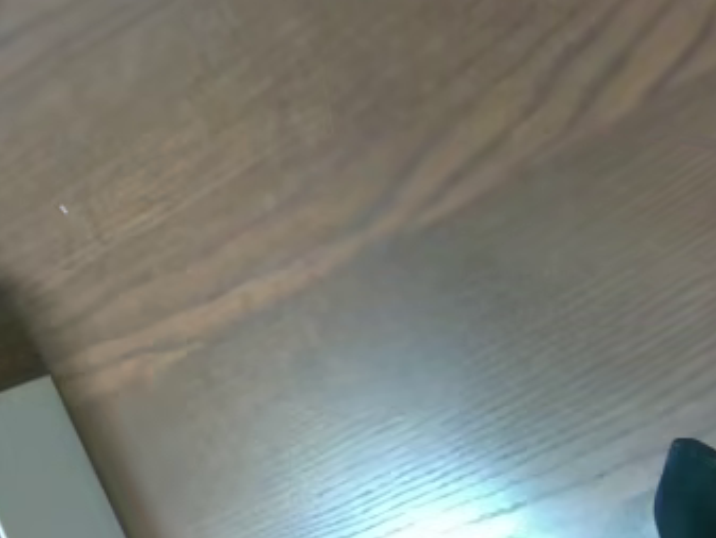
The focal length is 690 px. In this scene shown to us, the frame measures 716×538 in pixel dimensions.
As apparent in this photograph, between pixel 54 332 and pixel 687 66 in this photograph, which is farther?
pixel 54 332

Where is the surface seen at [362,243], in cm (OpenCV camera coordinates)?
(0.2, -1.5, 39.4)

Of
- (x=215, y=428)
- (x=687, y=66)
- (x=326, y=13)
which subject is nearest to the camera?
(x=687, y=66)

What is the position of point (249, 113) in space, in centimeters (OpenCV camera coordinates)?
(-6.4, -9.2, 40.1)

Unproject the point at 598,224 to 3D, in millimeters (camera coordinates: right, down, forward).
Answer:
(126, -24, 372)

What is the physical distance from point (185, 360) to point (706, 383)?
0.289 meters

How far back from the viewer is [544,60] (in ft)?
1.218

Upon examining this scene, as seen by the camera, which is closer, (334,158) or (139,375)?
(334,158)

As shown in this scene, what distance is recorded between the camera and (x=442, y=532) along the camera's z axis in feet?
1.302

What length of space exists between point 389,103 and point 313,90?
0.148 feet

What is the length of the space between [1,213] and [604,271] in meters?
0.369

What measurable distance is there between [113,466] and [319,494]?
0.437 feet

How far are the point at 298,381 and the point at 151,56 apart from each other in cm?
21.5

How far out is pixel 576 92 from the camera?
0.370m

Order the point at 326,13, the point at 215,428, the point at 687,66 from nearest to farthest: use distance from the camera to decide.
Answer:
the point at 687,66 → the point at 326,13 → the point at 215,428

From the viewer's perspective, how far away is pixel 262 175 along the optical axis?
401mm

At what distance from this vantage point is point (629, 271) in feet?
1.218

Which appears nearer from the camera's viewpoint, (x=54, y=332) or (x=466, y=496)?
(x=466, y=496)

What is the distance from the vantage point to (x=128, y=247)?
41.9 centimetres

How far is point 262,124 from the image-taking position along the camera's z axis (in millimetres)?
400

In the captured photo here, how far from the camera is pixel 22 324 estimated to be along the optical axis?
435 mm

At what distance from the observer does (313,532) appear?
410 mm

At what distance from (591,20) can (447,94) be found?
83mm
